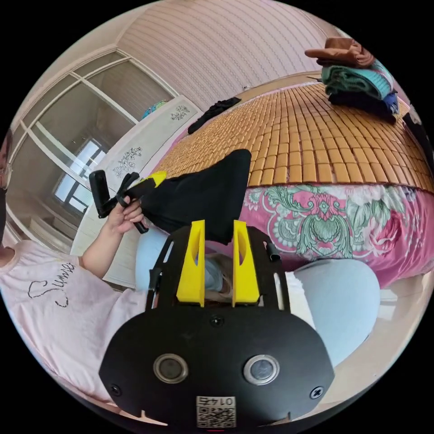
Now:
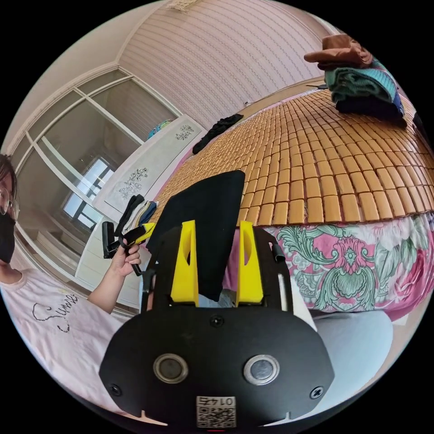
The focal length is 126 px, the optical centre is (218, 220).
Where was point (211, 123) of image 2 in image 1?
[208, 104]
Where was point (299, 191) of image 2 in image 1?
[284, 160]
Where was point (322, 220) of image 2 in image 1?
[301, 181]
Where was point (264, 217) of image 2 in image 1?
[254, 180]
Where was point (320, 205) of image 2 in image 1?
[299, 170]
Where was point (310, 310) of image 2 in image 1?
[294, 254]
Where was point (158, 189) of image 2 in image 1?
[152, 167]
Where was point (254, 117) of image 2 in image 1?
[252, 101]
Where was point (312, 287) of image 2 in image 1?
[293, 231]
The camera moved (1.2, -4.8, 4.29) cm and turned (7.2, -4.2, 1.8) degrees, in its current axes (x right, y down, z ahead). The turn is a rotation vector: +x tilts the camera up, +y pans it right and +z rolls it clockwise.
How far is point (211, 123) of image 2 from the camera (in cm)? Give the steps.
In image 1: (208, 104)
Lens distortion: too large to triangulate
Estimated depth ≈ 164.3 cm
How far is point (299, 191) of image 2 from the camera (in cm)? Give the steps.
In image 1: (284, 160)
Lens distortion: too large to triangulate
Estimated depth ≈ 17.8 cm
